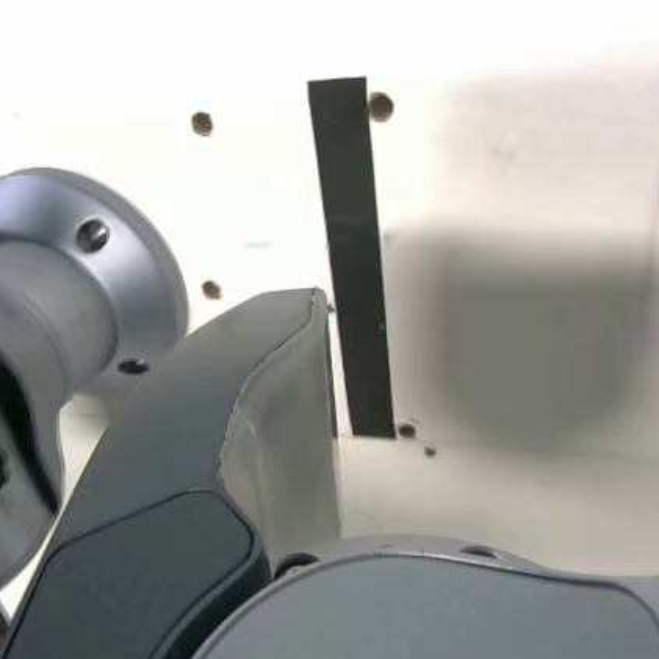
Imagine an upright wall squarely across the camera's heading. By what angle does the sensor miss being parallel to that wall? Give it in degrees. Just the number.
57
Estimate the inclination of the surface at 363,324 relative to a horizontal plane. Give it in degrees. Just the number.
0
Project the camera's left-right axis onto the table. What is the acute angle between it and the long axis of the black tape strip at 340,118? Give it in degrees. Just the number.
83
